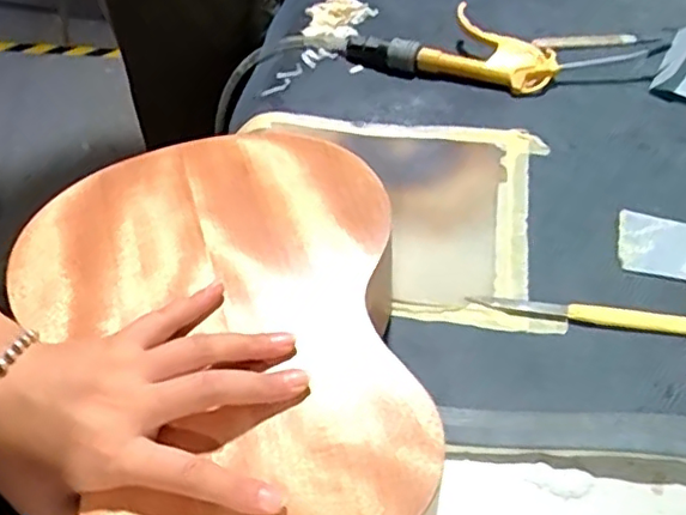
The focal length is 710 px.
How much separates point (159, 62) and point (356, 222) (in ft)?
1.84

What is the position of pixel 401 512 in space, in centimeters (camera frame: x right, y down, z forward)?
(2.7, 11.7, 32.9)

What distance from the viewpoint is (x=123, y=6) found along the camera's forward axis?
0.89 meters

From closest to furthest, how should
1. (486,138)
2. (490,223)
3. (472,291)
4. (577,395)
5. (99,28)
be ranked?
1. (577,395)
2. (472,291)
3. (490,223)
4. (486,138)
5. (99,28)

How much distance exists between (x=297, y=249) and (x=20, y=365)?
0.16 meters

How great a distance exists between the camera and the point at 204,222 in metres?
0.45

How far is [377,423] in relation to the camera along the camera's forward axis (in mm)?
349

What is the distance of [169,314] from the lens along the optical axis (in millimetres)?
379

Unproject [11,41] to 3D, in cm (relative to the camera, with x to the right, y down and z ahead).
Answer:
(-114.5, -74.6, 244.0)

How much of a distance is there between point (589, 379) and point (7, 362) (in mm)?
331

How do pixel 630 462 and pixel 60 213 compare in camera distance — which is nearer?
pixel 630 462

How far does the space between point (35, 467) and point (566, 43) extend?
0.66 meters

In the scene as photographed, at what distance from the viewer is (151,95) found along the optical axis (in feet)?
3.04

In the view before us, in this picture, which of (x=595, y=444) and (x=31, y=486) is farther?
(x=595, y=444)

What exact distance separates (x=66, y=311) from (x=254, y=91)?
0.38m

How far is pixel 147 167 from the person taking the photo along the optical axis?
1.592 feet

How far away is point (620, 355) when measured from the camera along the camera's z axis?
0.45 metres

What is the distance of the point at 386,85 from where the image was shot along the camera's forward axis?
0.70 m

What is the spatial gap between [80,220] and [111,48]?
2.09 m

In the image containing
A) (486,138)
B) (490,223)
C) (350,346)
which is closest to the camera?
(350,346)

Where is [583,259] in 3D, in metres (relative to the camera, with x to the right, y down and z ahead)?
(0.177, 0.001, 0.526)

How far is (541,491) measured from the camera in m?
0.40

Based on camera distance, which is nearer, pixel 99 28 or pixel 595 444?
pixel 595 444
